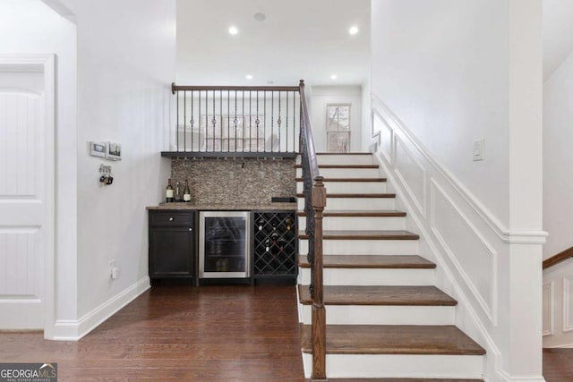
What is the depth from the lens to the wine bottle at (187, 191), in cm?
408.0
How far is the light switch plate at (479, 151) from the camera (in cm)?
192.3
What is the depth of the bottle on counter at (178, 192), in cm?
415.2
